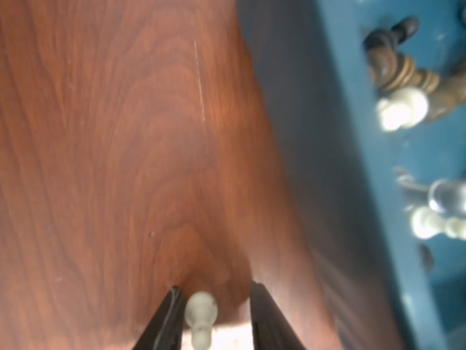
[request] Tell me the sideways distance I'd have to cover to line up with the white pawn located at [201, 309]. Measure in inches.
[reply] left: 0.4
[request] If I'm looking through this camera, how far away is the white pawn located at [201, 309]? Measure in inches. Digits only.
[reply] 3.7
